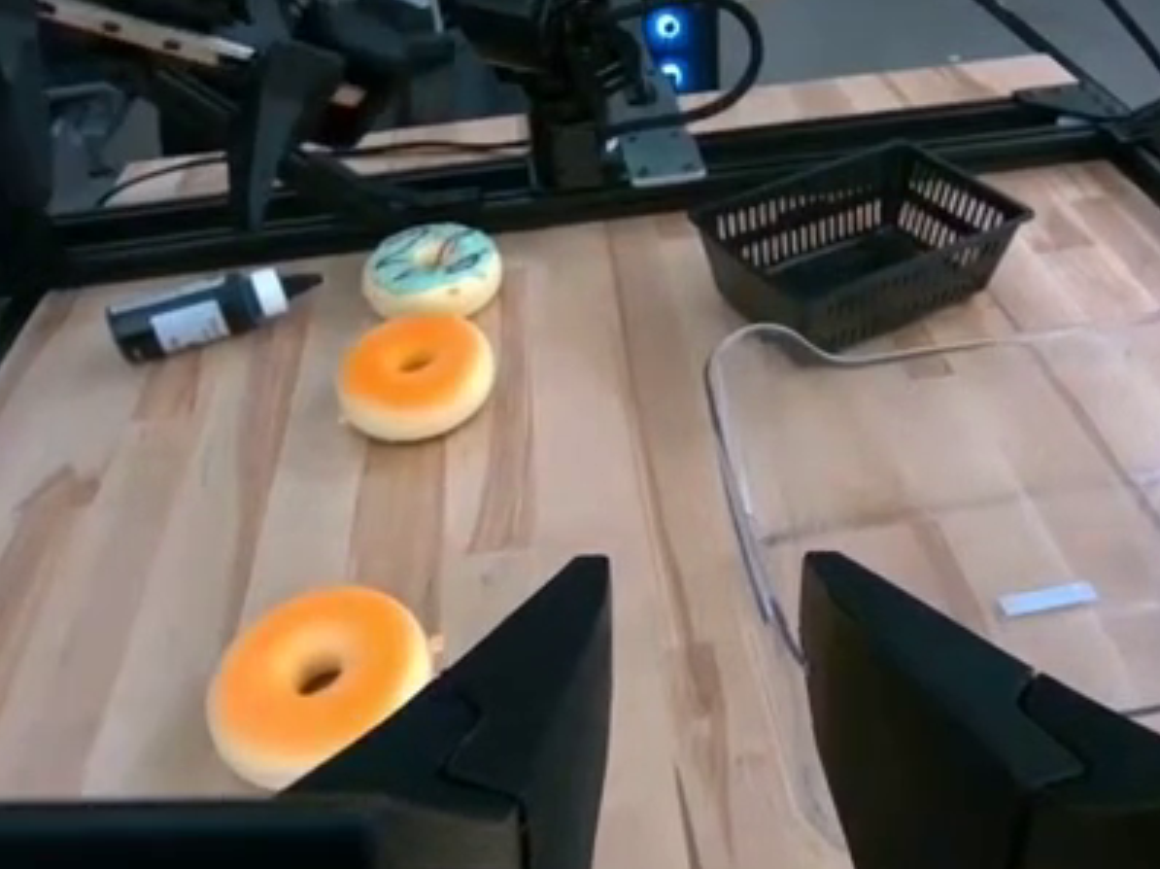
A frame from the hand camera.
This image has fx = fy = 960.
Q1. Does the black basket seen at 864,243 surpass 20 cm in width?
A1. no

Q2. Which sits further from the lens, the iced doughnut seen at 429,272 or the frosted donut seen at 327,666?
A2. the iced doughnut

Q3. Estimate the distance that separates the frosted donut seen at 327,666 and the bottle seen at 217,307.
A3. around 27.6 cm

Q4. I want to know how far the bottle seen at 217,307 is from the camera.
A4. around 54.6 cm

